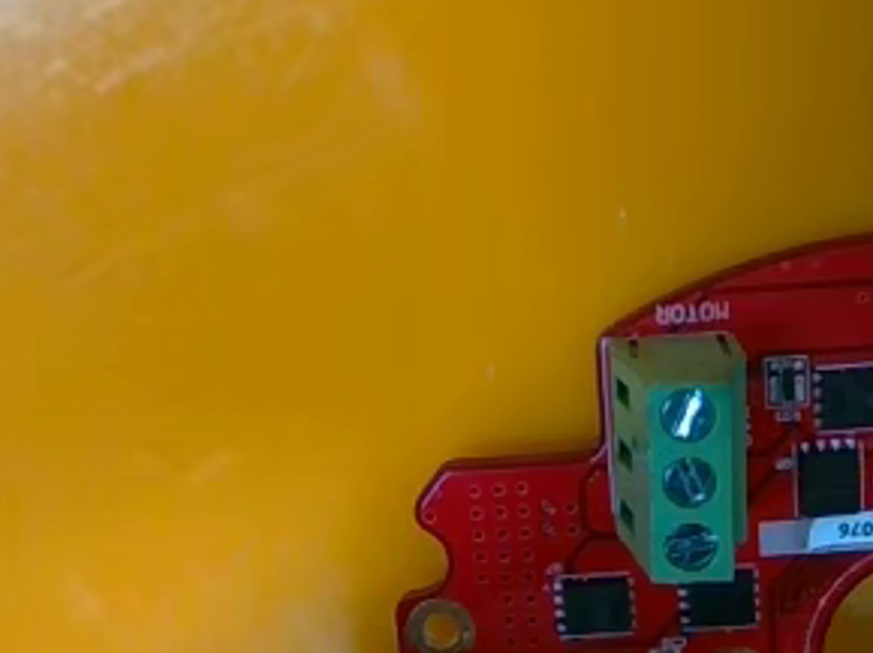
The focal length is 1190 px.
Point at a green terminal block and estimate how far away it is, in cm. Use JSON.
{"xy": [678, 425], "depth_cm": 9.7}
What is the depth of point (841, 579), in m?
0.106
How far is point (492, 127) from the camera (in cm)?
9.6
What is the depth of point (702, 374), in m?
0.099
